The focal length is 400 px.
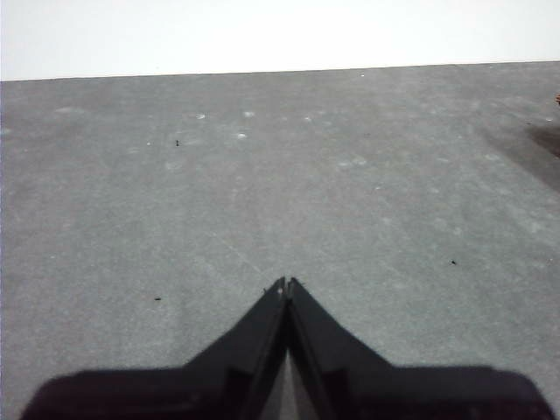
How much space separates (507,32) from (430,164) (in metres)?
0.503

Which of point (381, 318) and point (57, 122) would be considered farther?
point (57, 122)

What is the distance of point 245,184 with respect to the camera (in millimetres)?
396

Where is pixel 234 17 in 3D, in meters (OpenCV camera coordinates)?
(-0.087, -0.319, 0.657)

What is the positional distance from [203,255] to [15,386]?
0.139 metres

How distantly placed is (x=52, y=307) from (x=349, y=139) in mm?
356

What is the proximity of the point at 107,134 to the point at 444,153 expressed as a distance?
0.402m

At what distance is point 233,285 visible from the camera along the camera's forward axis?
11.10 inches

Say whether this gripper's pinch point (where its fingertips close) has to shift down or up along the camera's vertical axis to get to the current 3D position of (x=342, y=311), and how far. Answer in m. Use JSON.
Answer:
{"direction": "down", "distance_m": 0.040}

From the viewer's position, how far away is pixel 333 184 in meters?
0.399

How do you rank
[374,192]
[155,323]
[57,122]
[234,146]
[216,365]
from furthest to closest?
[57,122] > [234,146] > [374,192] > [155,323] > [216,365]

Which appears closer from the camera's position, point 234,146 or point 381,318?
point 381,318

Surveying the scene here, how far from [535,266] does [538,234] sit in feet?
0.154

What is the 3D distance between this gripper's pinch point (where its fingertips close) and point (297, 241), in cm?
19.2

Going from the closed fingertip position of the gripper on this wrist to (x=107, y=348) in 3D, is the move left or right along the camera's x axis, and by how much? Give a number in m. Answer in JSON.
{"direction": "left", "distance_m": 0.107}

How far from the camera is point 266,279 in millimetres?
287

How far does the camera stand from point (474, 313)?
0.871ft

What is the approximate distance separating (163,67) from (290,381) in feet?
2.007

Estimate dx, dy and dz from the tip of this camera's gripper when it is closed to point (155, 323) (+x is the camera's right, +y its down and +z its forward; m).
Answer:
(-0.083, 0.045, 0.121)

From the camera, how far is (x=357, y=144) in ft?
1.555

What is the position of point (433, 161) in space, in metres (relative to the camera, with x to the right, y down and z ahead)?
(0.163, -0.055, 0.443)

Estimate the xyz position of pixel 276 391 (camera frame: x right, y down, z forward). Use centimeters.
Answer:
(-0.3, 4.8, 10.5)

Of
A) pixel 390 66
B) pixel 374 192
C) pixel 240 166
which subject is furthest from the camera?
pixel 390 66

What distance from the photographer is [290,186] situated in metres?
0.393

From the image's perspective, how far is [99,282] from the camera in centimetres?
28.3

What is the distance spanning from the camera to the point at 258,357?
8.2cm

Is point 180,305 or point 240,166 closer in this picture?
point 180,305
